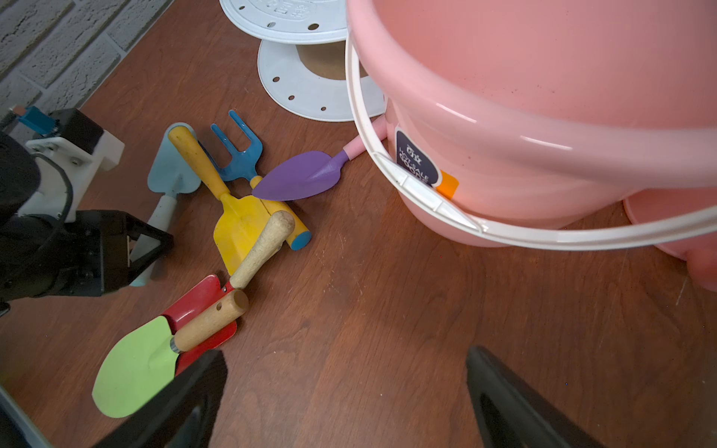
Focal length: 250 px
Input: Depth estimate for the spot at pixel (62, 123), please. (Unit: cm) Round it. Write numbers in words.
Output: Twenty centimetres.
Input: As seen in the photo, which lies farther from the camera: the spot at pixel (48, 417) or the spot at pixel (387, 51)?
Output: The spot at pixel (48, 417).
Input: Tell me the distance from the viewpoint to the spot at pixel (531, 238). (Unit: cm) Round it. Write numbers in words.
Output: Thirteen centimetres.
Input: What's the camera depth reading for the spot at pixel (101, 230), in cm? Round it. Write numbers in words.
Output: Twenty-two centimetres.
